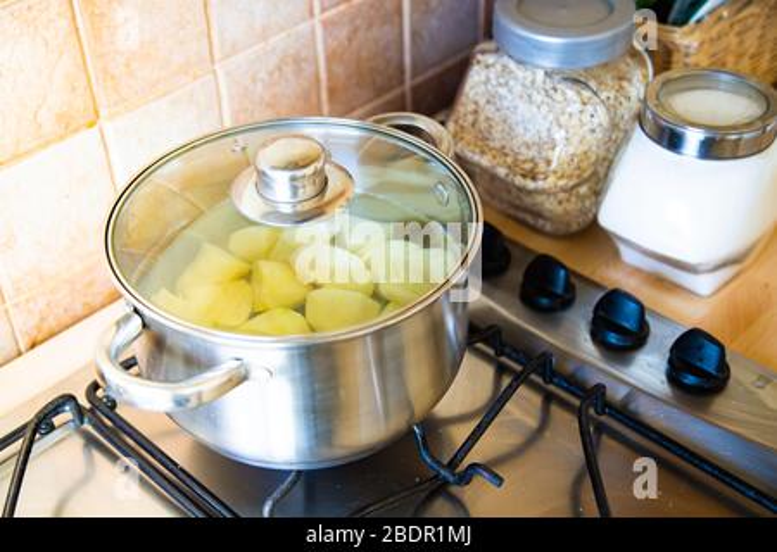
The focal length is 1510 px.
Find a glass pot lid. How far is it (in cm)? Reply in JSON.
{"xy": [294, 228], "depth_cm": 100.3}
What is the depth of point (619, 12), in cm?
118.5
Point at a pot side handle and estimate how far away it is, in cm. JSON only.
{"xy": [157, 388], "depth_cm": 90.0}
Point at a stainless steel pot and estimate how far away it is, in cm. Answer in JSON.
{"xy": [287, 370], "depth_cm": 91.9}
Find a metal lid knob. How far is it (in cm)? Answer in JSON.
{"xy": [290, 183], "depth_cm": 99.2}
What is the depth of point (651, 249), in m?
1.203
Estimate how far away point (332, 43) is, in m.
1.258
